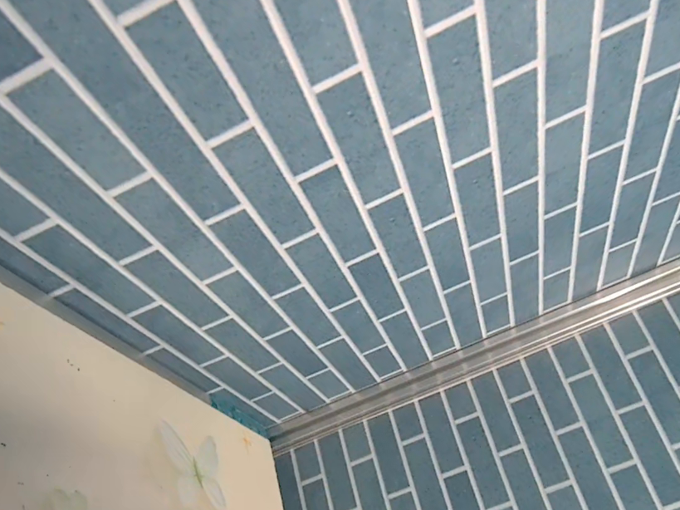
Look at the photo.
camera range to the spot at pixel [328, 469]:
31in
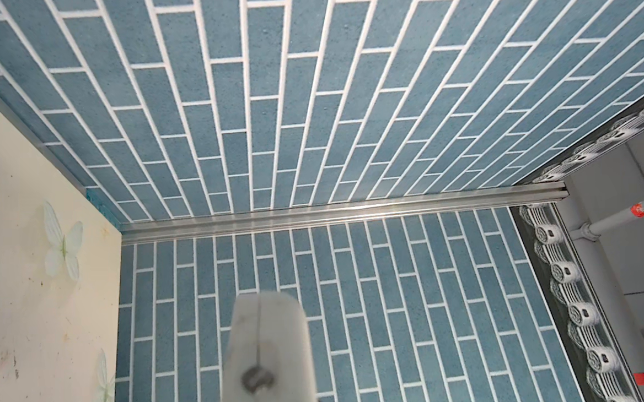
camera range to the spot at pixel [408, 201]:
33in
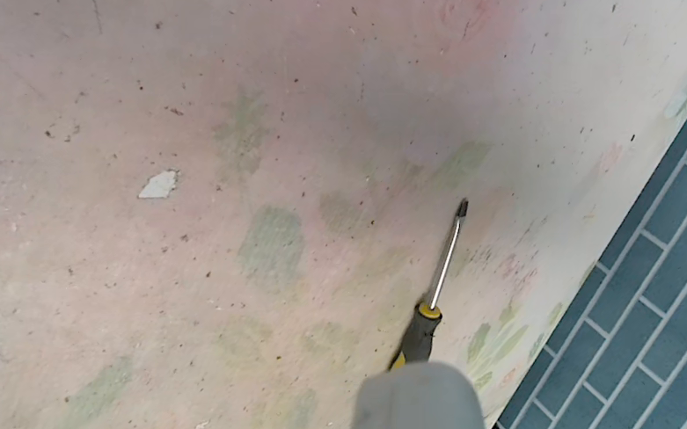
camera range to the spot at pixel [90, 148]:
8in
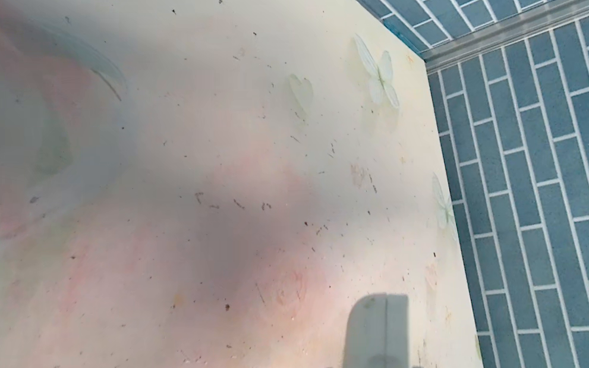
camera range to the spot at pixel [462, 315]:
22in
